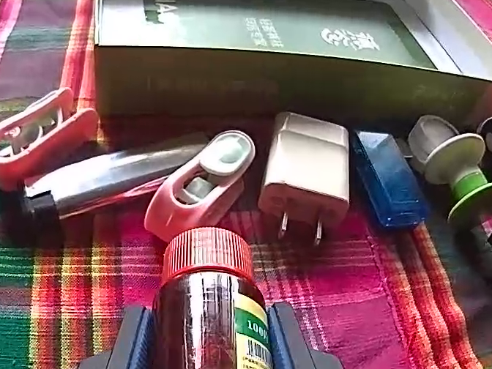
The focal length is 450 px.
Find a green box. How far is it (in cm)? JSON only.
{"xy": [203, 22], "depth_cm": 25.0}
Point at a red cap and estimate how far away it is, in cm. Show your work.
Position in the image: (199, 250)
Endpoints: (164, 256), (250, 254)
Size in the image = √((250 - 164)² + (256 - 254)²) = 86 px
Actual size ≈ 2.4 cm
Distance from the camera = focal length · actual size / size in the image = 450 · 2.4 / 86 = 12.6 cm
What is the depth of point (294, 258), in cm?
16.3
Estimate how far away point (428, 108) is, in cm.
21.8
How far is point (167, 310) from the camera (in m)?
0.111
